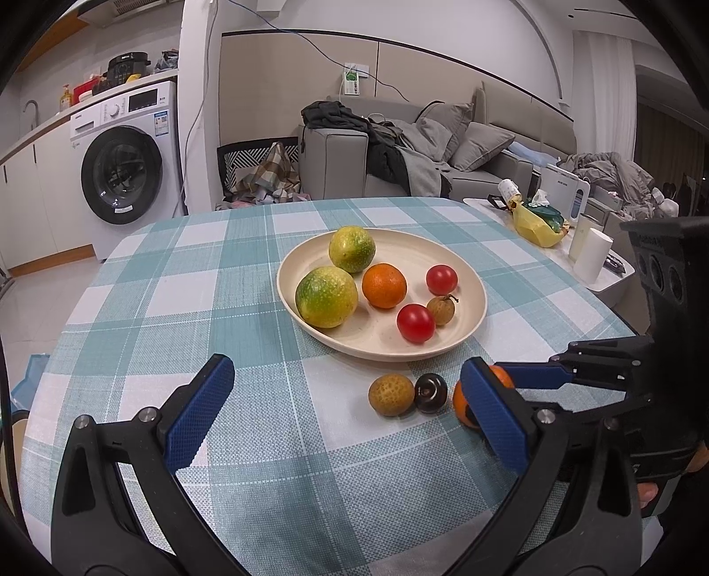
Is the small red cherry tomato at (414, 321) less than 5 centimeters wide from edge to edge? Yes.
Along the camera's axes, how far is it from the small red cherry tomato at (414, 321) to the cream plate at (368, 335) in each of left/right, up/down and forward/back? Left 3.4 centimeters, down 1.4 centimeters and forward 1.9 centimeters.
